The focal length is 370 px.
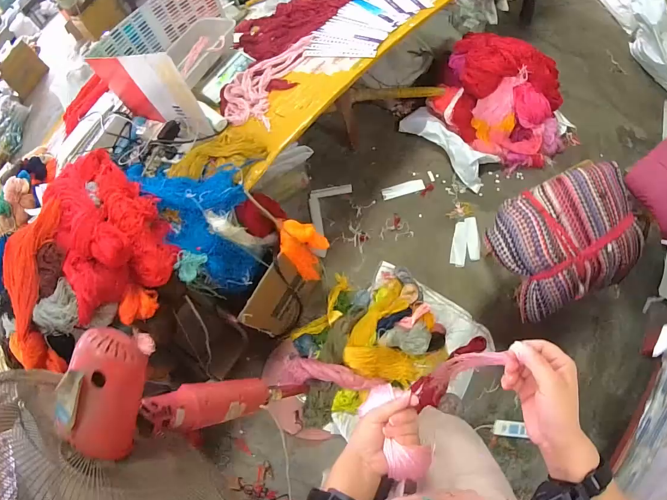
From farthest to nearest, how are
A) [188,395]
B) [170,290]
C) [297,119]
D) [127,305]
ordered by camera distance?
[170,290], [297,119], [127,305], [188,395]

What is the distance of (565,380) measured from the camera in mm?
268

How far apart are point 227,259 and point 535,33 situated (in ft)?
6.08

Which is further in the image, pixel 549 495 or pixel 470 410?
pixel 470 410

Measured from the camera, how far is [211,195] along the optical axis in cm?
80.0

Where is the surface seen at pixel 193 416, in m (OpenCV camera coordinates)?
(-0.235, 0.258, 0.521)

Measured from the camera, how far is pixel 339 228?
54.54 inches

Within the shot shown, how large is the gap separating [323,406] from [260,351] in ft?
1.07

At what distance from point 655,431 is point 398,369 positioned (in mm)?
826

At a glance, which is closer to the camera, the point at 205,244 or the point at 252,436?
the point at 205,244

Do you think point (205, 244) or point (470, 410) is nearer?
point (205, 244)

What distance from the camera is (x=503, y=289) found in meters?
1.21

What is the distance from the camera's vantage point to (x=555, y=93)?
1.14 meters

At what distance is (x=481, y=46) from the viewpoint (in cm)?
107.1

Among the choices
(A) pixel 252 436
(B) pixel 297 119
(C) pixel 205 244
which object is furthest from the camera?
(A) pixel 252 436

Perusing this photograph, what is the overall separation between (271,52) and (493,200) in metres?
0.96

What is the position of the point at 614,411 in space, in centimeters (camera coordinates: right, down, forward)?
(102.2, 60.0, 97.8)

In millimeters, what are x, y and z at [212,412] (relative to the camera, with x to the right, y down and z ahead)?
(-218, 273, 573)

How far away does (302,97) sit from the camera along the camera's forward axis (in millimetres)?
932

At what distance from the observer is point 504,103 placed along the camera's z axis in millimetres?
1155

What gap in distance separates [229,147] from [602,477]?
0.93 metres

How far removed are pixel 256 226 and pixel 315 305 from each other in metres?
0.43

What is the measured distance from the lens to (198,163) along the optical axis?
2.747 feet
